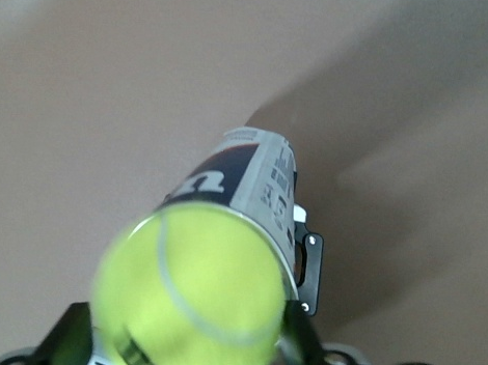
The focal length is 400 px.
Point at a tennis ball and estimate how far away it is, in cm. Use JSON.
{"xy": [188, 296], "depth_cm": 12.9}
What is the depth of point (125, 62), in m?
0.357
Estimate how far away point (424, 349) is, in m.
0.344
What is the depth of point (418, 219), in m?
0.322
